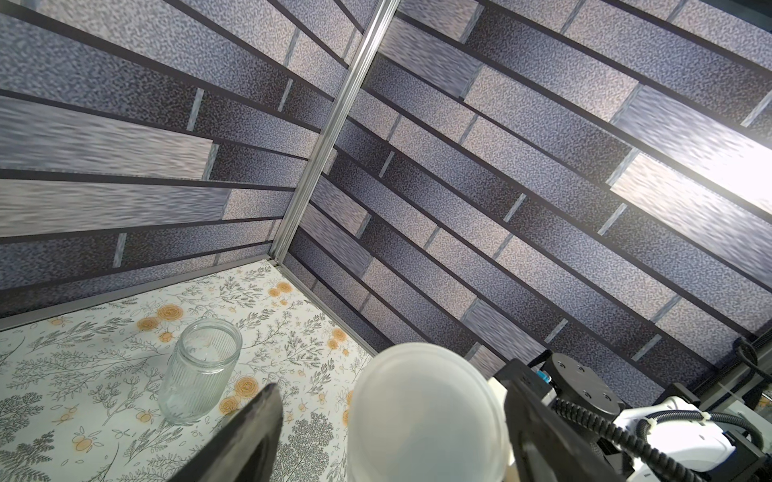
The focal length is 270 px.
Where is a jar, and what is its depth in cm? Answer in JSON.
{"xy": [207, 348], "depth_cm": 36.6}
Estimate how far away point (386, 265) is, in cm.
76.6
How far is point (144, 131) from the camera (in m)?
0.422
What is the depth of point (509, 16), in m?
0.580
